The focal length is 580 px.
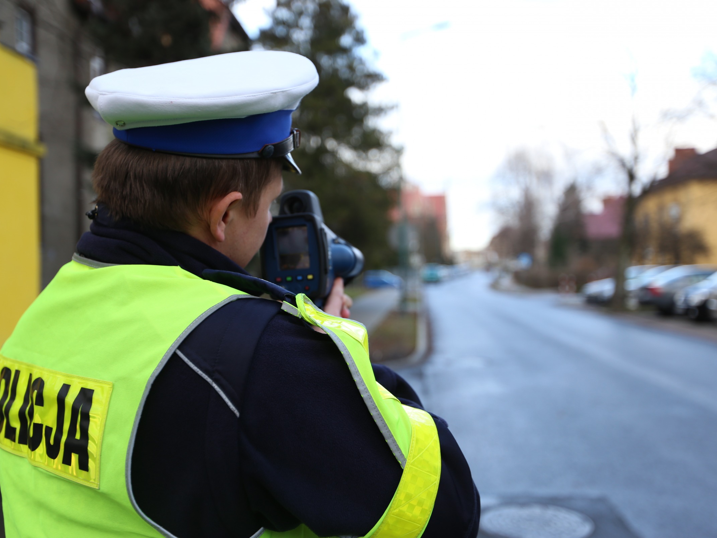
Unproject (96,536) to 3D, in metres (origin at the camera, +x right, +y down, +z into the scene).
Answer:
(-0.40, 0.41, 0.89)

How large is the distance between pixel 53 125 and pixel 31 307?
9.80 metres

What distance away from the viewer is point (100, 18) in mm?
8658

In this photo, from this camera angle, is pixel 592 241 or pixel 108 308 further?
pixel 592 241

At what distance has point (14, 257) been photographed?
22.0 feet

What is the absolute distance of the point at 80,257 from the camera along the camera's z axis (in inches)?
40.5

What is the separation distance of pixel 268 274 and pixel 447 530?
2.47 ft

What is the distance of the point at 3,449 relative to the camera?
1078mm

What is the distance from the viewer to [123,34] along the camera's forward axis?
8.40 meters

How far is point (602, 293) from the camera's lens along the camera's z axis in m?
25.0

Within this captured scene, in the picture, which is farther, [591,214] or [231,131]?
[591,214]

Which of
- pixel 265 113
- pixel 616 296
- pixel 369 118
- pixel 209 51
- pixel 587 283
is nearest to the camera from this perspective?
pixel 265 113

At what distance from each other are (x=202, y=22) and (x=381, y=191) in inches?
393

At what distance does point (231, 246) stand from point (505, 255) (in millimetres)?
72002

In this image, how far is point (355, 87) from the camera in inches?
623

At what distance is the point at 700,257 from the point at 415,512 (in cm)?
4215

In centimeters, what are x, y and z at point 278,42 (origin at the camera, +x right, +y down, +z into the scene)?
(-203, -571, 1476)

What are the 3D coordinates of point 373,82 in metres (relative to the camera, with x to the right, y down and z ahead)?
(0.44, -5.26, 16.47)

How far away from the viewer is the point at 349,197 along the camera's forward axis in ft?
50.4

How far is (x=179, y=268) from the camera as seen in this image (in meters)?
0.94

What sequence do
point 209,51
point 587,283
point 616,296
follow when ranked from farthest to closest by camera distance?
point 587,283, point 616,296, point 209,51

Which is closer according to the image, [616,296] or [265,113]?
[265,113]

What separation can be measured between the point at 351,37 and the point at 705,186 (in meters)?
10.4
